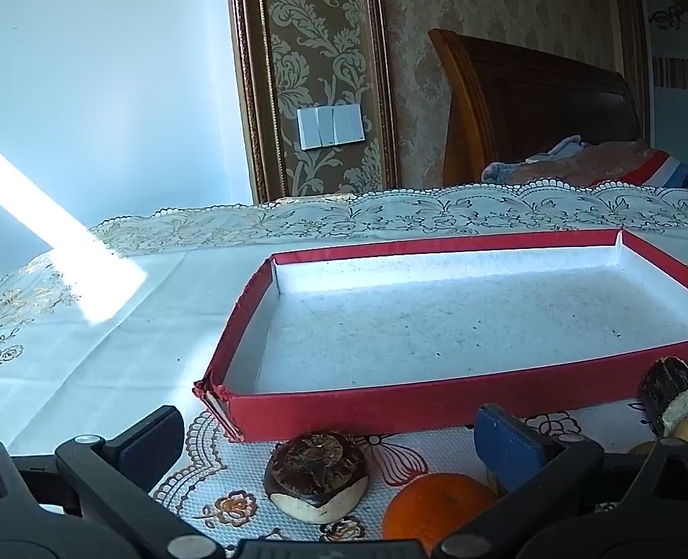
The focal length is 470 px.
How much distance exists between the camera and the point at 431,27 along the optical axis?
120.9 centimetres

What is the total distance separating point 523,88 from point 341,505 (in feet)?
5.11

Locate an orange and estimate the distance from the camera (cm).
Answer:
(434, 506), 13.7 cm

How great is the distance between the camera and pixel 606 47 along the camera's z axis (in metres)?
2.11

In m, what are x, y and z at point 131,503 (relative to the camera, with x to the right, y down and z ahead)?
(-0.036, 0.038, 0.067)

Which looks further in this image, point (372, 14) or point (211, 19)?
point (372, 14)

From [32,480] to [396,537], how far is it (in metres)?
0.11

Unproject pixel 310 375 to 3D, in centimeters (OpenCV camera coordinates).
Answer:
(-1.9, 5.6, 26.6)

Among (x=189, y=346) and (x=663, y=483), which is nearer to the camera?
(x=663, y=483)

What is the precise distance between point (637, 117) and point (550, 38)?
1109 mm

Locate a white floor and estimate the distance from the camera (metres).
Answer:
(470, 314), 0.319 metres

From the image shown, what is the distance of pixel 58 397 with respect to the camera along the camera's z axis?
25.6 cm

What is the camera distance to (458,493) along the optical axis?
0.462 feet

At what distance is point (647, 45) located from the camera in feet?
8.60

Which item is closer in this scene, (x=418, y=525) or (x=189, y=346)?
(x=418, y=525)

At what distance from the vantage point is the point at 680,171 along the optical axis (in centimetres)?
161.0

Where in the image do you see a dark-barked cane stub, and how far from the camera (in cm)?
[672, 393], 17.4 cm

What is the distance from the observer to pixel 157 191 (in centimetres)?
85.5

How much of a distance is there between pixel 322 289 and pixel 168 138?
62.7 centimetres

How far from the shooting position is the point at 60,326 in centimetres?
35.5
